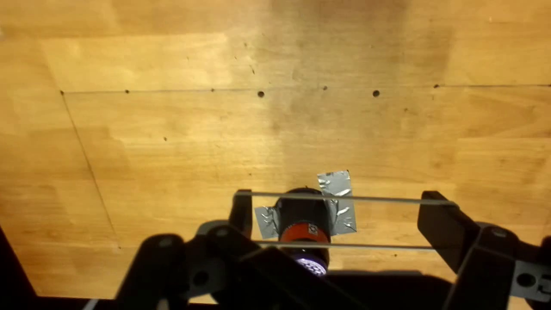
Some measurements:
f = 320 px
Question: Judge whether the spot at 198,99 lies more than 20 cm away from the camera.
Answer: Yes.

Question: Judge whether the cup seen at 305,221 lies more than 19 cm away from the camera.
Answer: Yes.

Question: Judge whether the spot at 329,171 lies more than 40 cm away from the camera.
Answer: Yes.

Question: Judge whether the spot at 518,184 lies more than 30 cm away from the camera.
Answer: Yes.

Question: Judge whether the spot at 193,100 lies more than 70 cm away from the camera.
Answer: No.

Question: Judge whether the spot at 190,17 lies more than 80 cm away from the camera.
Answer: No.

